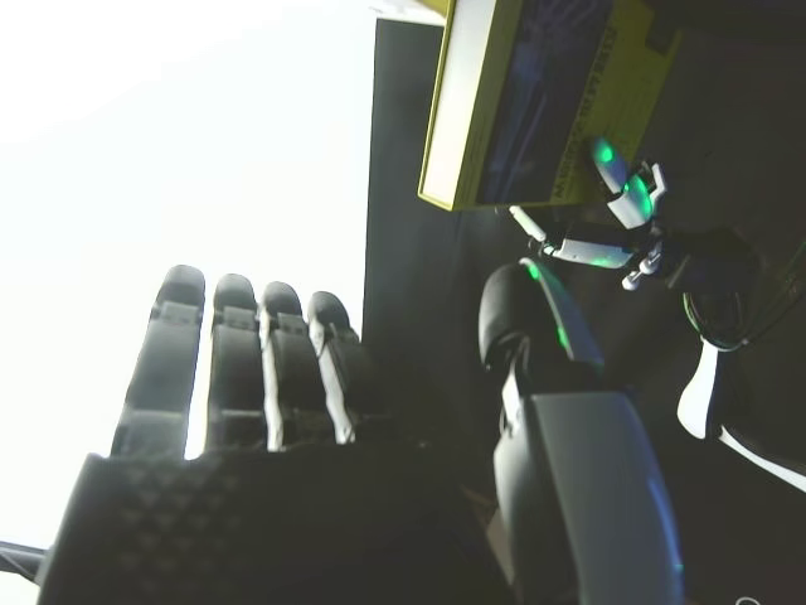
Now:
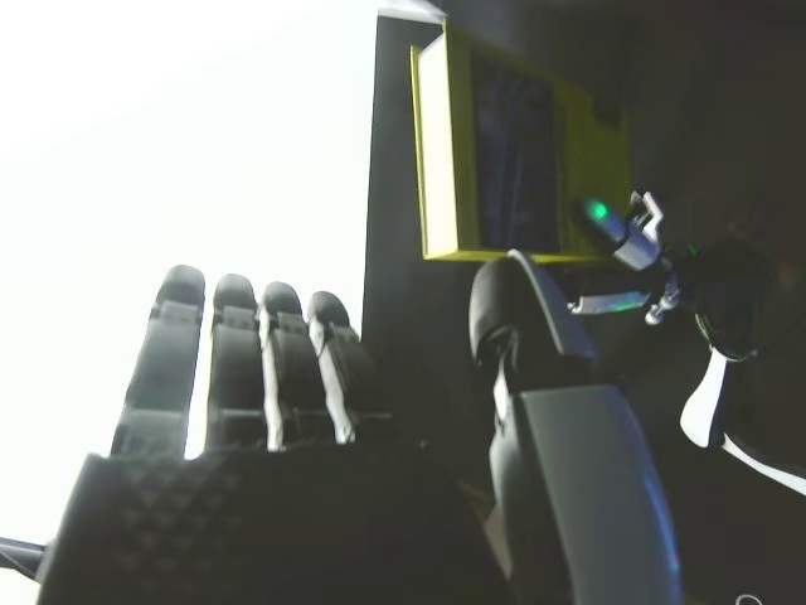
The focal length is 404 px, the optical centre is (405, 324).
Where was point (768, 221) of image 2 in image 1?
[764, 216]
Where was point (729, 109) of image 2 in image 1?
[724, 106]
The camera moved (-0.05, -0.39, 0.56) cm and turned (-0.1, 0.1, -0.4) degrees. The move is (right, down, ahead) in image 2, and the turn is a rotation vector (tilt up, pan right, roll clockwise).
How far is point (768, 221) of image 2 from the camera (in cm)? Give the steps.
Match in image 1: (764, 216)
Lens distortion: too large to triangulate
Estimated depth ≈ 43.8 cm
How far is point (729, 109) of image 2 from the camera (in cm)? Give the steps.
Match in image 1: (724, 106)
Lens distortion: too large to triangulate
Estimated depth ≈ 43.8 cm
